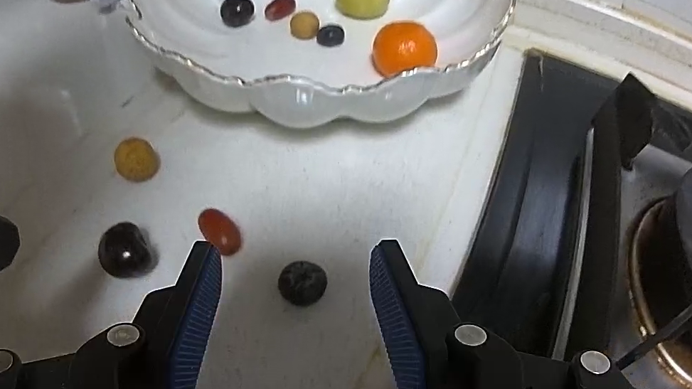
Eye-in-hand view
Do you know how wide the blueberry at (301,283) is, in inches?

The blueberry at (301,283) measures 0.9 inches across.

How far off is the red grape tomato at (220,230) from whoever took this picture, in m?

The red grape tomato at (220,230) appears at a camera distance of 0.213 metres.

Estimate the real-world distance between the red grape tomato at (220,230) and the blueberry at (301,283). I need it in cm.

The red grape tomato at (220,230) and the blueberry at (301,283) sit about 5.1 centimetres from each other.

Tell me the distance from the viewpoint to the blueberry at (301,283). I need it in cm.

In this image, the depth of the blueberry at (301,283) is roughly 18.8 centimetres.

